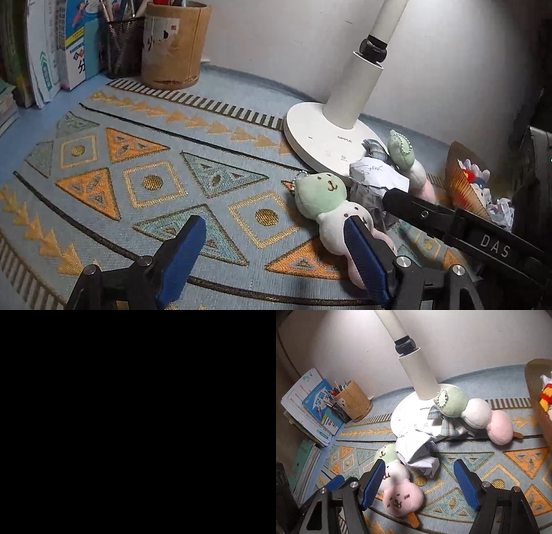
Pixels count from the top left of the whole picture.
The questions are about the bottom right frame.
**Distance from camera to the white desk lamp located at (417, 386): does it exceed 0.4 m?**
no

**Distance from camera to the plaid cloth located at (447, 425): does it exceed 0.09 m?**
yes

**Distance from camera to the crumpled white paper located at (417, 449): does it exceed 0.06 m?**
yes

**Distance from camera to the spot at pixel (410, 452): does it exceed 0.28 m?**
no

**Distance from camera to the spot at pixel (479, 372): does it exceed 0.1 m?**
yes

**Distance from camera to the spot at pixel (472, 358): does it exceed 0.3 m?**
no

